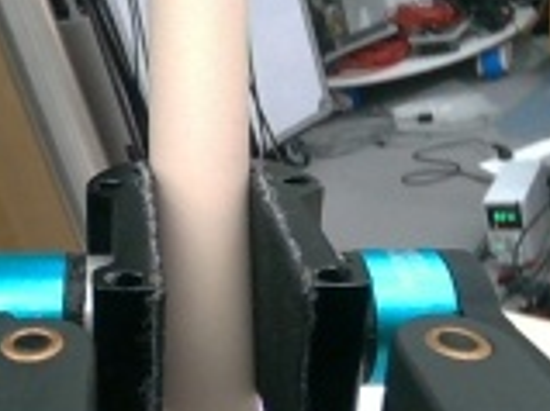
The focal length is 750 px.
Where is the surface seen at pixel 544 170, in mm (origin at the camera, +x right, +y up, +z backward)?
(576, 77, -1800)

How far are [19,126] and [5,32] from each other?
1.831m

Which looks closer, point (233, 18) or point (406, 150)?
point (233, 18)

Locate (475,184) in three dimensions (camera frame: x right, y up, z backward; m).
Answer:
(0.512, 0.056, -2.129)

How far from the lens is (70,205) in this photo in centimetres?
22.6

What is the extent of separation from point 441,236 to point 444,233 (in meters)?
0.015

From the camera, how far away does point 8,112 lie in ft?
6.236

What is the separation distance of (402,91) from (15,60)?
283.6 centimetres

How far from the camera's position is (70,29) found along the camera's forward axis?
7.063ft

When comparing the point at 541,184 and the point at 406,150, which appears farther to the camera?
the point at 406,150

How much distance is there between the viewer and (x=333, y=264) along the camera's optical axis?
0.265ft

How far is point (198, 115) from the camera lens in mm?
97

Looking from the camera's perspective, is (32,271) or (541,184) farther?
(541,184)

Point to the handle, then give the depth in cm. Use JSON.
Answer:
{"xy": [202, 215], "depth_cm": 9.7}

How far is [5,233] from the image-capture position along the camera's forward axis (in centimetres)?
194.9

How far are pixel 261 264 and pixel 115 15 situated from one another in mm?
1556

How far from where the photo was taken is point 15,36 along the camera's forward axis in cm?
20.7

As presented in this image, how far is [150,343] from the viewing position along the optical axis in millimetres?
75
